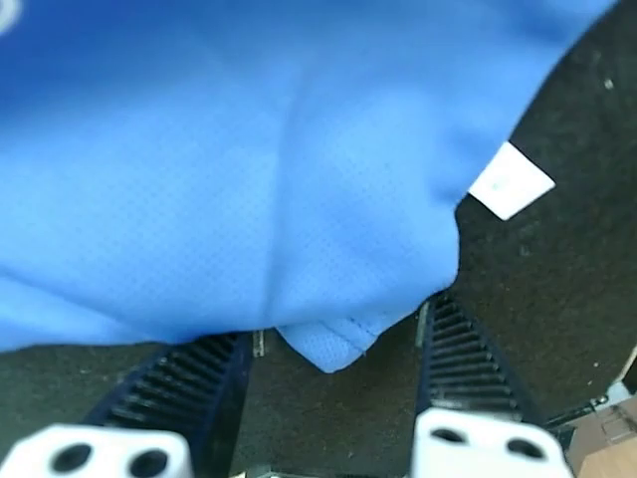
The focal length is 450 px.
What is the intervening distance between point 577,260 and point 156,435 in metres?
0.111

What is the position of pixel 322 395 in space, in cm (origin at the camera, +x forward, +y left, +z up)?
(14.8, -0.5, -5.3)

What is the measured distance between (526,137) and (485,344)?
0.048 m

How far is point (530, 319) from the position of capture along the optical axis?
0.132m

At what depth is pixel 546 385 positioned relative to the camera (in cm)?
14.5

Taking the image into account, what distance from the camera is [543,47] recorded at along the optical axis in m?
0.093

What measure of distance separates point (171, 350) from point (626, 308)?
0.125m

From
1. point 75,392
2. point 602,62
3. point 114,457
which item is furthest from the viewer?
point 75,392

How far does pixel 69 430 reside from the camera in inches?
2.92

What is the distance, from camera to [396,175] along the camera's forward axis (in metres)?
0.100

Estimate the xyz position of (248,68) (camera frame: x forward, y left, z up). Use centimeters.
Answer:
(9.3, 1.2, 3.4)

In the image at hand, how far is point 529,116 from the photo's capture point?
103mm

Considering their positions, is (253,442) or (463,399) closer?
(463,399)

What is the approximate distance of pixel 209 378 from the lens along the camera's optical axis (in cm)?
9.5

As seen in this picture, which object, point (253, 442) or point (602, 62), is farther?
point (253, 442)

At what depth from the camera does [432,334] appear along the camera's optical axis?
105 millimetres

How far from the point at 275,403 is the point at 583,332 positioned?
98 mm
